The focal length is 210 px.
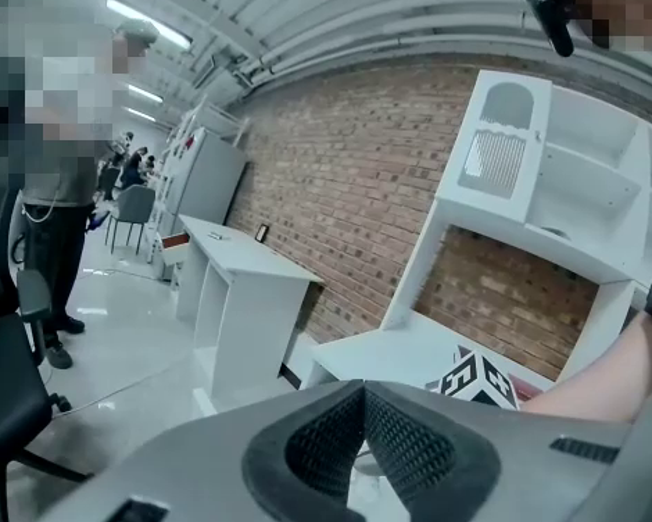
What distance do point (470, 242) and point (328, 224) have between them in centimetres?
83.4

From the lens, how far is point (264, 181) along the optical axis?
1.87 m

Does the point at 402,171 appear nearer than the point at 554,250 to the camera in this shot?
No

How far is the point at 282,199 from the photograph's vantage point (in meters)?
1.66

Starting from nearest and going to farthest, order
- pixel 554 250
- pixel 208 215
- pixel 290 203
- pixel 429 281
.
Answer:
pixel 554 250, pixel 429 281, pixel 290 203, pixel 208 215

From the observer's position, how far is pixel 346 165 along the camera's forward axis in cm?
131.5

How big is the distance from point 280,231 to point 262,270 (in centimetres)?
66.3

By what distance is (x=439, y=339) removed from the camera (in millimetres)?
740

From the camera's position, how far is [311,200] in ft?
4.75

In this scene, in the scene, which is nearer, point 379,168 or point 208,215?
point 379,168

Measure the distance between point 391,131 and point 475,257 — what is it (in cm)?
91.2

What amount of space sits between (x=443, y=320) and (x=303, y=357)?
87.8 cm

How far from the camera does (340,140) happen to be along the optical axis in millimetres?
1385

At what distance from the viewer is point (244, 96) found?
2.56m

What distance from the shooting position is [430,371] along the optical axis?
493mm

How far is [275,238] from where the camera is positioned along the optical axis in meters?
1.63

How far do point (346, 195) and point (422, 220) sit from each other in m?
0.52

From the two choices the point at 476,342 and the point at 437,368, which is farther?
the point at 476,342

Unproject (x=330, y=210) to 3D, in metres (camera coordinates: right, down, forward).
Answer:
(0.027, -0.324, 1.329)

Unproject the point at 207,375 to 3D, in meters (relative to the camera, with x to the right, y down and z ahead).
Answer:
(-0.680, 0.618, 1.020)

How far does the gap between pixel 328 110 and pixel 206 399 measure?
6.289ft

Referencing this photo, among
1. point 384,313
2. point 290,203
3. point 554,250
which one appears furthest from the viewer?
point 290,203

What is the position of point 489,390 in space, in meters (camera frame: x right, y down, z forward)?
(0.138, 0.113, 0.127)
